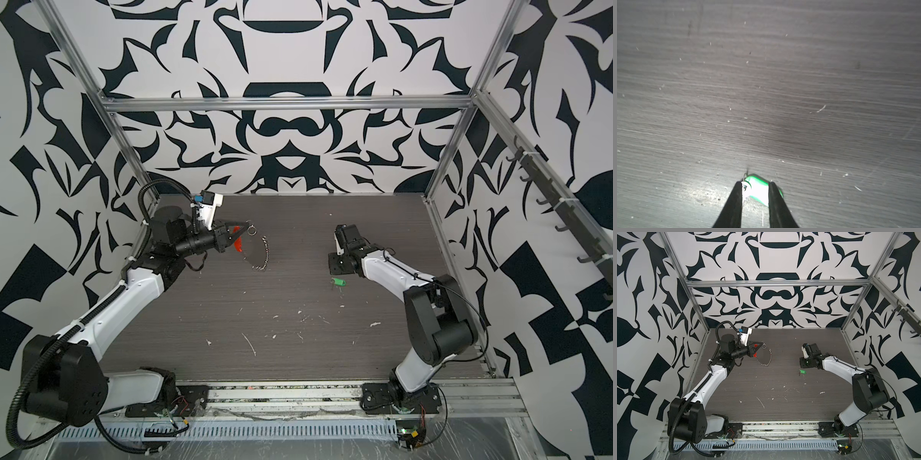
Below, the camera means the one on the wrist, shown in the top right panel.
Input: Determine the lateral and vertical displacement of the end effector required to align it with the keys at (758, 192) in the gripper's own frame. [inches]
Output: right 0 inches / down 2 inches
